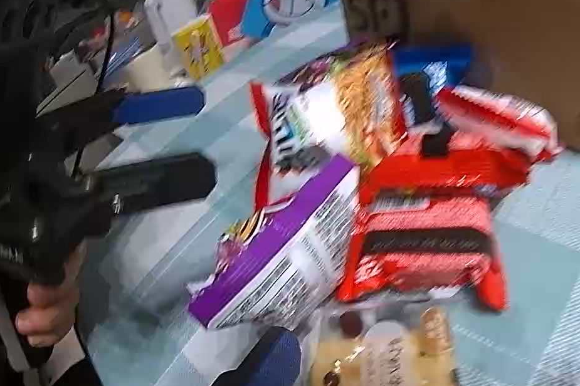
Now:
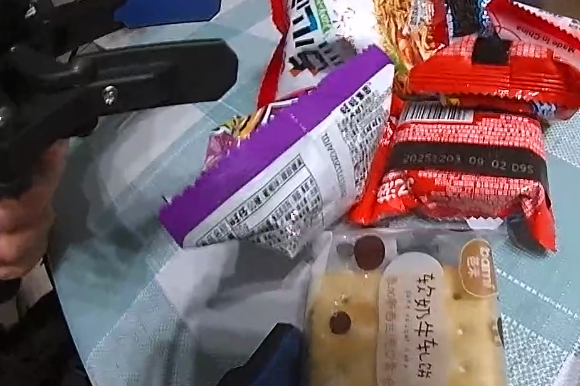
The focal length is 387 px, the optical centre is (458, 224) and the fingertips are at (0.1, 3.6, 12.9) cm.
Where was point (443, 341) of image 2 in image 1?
out of view
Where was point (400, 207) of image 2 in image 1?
[374, 285]
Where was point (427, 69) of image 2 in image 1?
[385, 168]
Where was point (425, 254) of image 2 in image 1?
[395, 322]
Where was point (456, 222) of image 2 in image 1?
[420, 292]
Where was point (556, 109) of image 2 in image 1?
[496, 188]
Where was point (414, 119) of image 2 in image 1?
[380, 210]
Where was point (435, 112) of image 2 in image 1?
[398, 201]
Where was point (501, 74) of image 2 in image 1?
[445, 166]
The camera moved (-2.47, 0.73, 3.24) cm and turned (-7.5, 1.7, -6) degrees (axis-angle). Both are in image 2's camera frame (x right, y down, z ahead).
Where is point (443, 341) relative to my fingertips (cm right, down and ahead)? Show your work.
Match in image 1: out of view, so can't triangulate
Depth ≈ 11.8 cm
Right of the camera = (x - centre x) × depth / focal length = (443 - 458) × 11.8 / 387 = -0.5 cm
Down from the camera = (y - centre y) × depth / focal length = (341 - 224) × 11.8 / 387 = 3.6 cm
From the fingertips = (right, down, depth) - fingertips = (-0.5, 3.6, 11.8) - (0.1, 3.6, 12.9) = (-0.6, 0.0, -1.1) cm
Between the fingers? yes
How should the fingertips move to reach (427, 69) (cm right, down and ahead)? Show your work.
Match in image 1: (385, 168)
Lens distortion: small
Without the rotation = (385, 168) rotated by (7.5, -1.7, 6) degrees = (380, 106)
Shift in x = 380 - 427 = -47 px
Pixels from centre = 380 - 458 = -78 px
Depth = (focal length × move right - pixels from centre × move ahead) / shift = (387 × (-2.47) - (-78) × 3.24) / (-47) = (-955.89 - (-252.72)) / (-47) = -703.17 / (-47) = 15.0 cm
Right of the camera ≈ -1.3 cm
Down from the camera ≈ -6.4 cm
From the fingertips = (right, down, depth) - fingertips = (-1.3, -6.4, 15.0) - (0.1, 3.6, 12.9) = (-1.4, -10.0, 2.1) cm
Between the fingers? no
